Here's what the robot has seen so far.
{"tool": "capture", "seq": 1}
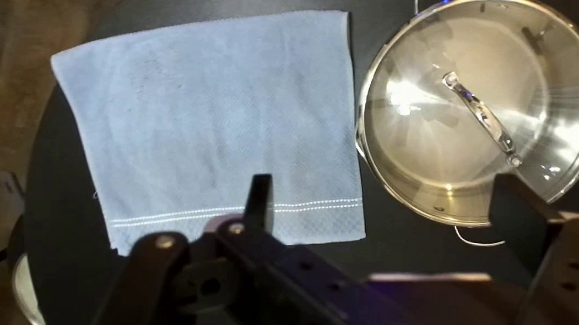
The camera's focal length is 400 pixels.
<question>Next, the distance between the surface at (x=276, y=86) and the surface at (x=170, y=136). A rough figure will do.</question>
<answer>about 18 centimeters</answer>
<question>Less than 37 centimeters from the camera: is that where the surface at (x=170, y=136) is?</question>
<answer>no</answer>
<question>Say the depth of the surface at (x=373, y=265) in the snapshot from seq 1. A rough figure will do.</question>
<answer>about 61 centimeters</answer>
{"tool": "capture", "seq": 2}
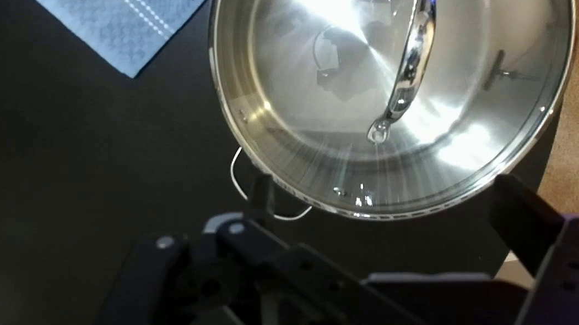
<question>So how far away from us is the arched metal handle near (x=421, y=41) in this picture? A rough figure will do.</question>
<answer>about 22 centimeters</answer>
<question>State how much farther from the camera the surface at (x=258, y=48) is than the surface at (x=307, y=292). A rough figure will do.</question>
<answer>about 30 centimeters</answer>
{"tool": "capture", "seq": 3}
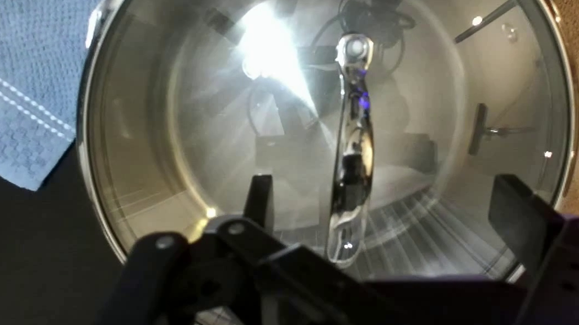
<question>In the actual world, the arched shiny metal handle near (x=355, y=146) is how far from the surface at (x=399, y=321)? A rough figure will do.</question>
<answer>about 9 centimeters</answer>
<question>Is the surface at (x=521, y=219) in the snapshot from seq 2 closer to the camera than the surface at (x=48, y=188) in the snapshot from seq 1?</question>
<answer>yes</answer>
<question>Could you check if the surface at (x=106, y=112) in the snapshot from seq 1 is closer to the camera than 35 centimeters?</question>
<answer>no</answer>
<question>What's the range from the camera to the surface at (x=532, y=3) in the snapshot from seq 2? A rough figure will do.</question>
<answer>about 30 centimeters</answer>
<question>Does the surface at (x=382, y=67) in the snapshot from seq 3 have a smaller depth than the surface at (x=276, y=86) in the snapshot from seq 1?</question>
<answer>yes</answer>
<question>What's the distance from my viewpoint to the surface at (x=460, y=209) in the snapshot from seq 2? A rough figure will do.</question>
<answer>about 43 centimeters</answer>
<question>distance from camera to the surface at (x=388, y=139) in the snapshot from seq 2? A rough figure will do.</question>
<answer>about 41 centimeters</answer>
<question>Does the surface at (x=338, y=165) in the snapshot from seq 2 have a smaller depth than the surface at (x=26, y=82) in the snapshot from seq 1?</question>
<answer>yes</answer>
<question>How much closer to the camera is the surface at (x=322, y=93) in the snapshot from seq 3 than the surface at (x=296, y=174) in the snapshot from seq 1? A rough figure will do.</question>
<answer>28 centimeters</answer>
